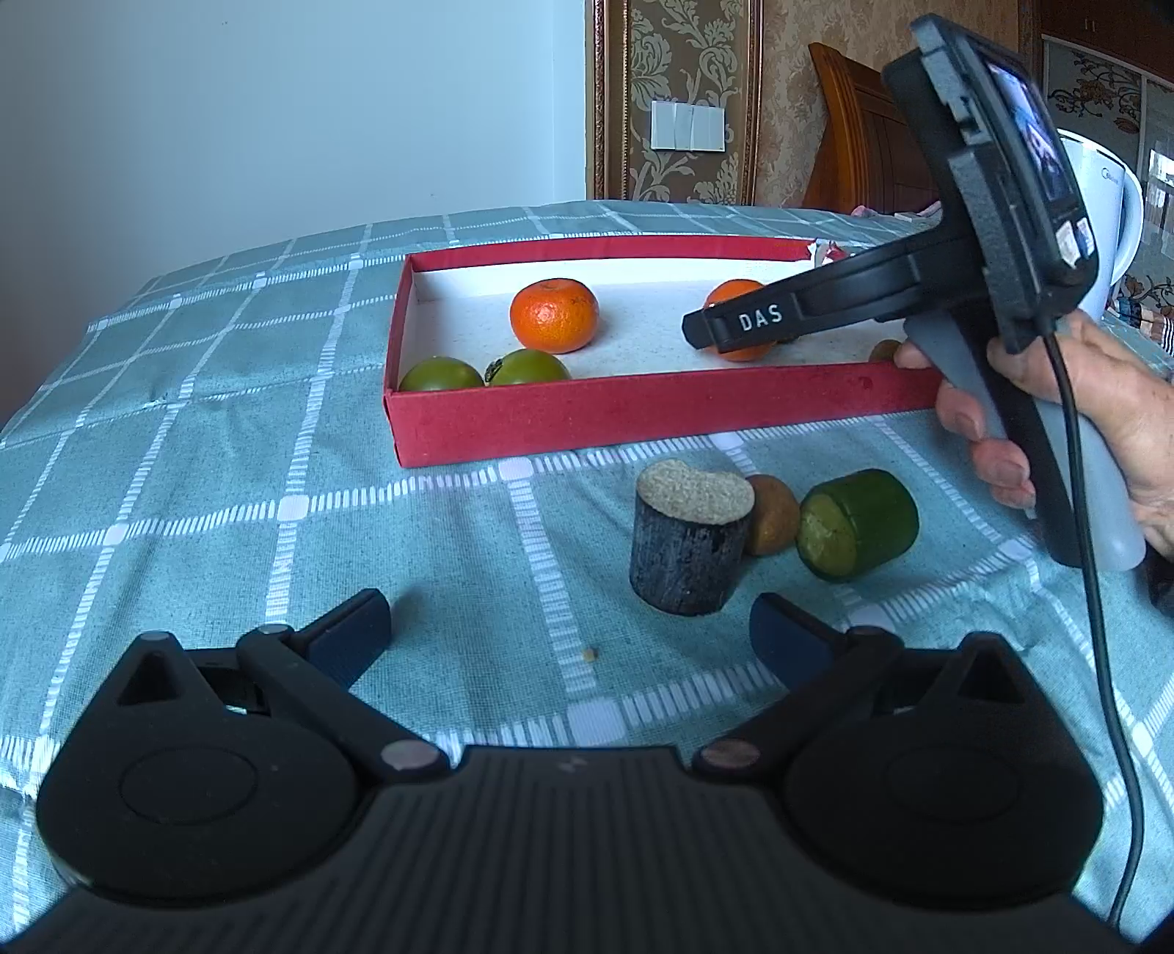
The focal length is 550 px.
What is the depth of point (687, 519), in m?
0.144
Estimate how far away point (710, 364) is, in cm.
27.8
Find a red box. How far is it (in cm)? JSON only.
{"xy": [661, 419], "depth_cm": 21.8}
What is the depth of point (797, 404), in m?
0.228
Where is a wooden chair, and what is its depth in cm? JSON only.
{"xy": [852, 125], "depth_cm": 94.4}
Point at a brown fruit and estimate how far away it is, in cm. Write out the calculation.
Pixel: (775, 514)
Opposite edges: (771, 555), (775, 477)
Size in pixels = √((775 - 771)² + (555 - 477)²) = 78 px
True size ≈ 2.5 cm
Distance from the camera = focal length × true size / size in pixels = 550 × 2.5 / 78 = 17.6 cm
